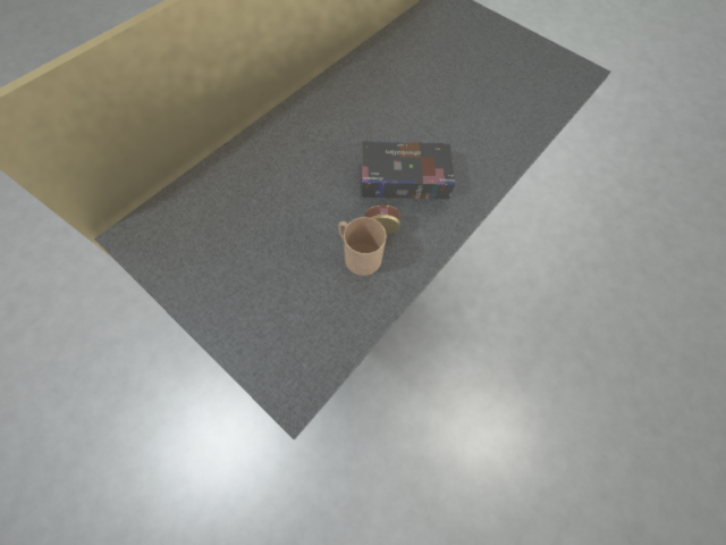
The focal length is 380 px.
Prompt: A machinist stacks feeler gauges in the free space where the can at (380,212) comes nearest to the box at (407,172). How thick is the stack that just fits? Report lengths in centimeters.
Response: 7.7 cm

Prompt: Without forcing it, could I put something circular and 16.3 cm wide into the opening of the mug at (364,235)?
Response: No

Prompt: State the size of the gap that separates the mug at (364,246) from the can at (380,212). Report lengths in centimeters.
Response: 2.0 cm

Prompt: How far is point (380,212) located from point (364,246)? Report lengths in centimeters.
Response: 9.8 cm

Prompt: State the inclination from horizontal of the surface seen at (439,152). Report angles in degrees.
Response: 0°

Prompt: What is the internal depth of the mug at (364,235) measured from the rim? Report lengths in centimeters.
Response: 10.7 cm

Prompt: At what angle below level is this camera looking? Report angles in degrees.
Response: 65°

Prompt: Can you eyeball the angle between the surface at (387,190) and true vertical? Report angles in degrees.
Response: 0°

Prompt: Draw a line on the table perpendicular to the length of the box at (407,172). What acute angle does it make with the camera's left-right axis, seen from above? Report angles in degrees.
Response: 86°

